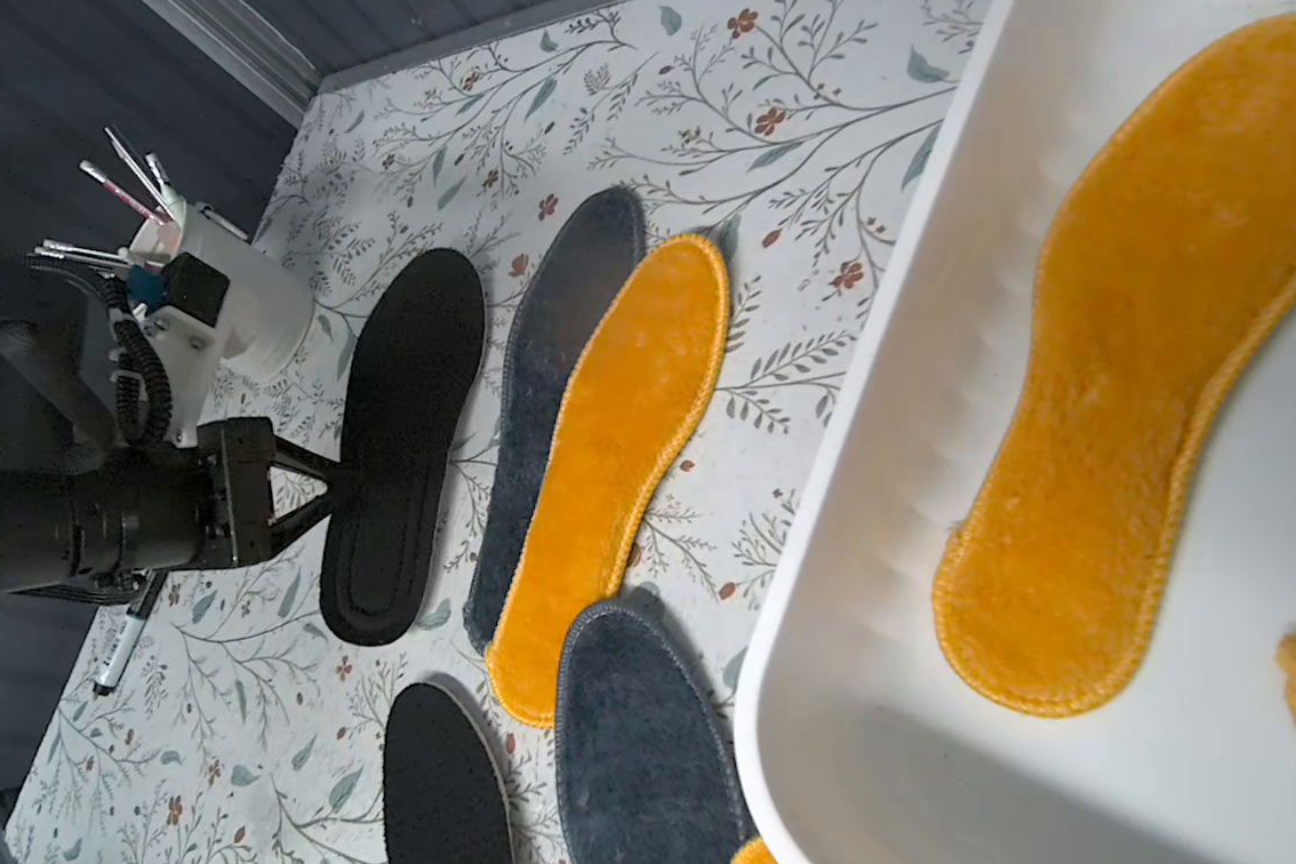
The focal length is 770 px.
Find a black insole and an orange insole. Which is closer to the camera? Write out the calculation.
Black insole: at (418, 348), depth ≈ 50.8 cm
Orange insole: at (646, 372), depth ≈ 38.4 cm
Compare the depths: 38.4 < 50.8
Answer: orange insole
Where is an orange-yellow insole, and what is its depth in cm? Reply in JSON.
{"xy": [1202, 220], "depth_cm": 25.5}
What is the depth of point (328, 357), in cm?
59.7
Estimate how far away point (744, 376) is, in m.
0.360
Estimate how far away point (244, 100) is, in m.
0.810
